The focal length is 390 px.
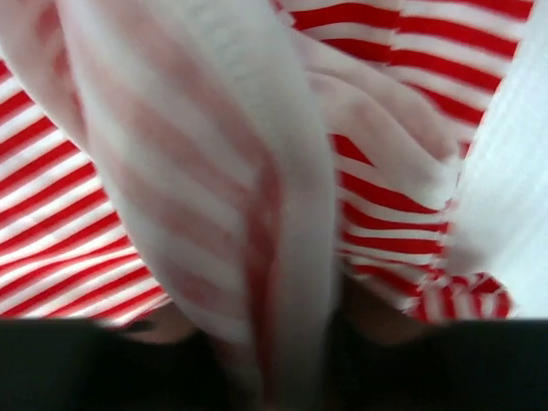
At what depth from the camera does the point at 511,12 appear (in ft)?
0.346

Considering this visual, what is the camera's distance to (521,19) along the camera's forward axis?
10.6cm

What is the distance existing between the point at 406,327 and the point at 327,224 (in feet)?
0.117

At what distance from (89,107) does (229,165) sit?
4.0cm

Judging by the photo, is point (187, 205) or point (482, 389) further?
point (187, 205)

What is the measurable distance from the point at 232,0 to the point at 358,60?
1.65 inches

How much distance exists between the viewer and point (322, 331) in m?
0.091

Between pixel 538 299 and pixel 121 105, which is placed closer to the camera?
pixel 121 105

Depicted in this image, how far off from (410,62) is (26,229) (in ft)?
0.462

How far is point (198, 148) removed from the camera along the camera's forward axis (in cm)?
9.9

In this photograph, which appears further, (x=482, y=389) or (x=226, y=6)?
(x=226, y=6)

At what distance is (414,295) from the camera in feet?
0.490

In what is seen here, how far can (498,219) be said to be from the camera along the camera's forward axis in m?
0.137

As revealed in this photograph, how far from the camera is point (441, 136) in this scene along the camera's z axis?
0.389ft

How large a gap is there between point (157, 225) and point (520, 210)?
0.122m

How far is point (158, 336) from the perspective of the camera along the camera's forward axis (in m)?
0.067

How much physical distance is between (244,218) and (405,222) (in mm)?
58

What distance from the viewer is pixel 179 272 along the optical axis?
0.103m

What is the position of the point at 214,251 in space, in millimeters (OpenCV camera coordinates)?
(-16, 12, 102)

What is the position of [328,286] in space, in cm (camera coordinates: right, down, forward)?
(1.3, 2.0, 9.6)

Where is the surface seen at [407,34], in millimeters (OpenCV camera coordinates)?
(38, -49, 110)

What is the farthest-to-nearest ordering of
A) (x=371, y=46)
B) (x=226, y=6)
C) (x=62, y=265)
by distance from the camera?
(x=62, y=265), (x=371, y=46), (x=226, y=6)

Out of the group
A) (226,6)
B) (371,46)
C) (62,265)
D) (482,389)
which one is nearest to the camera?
(482,389)
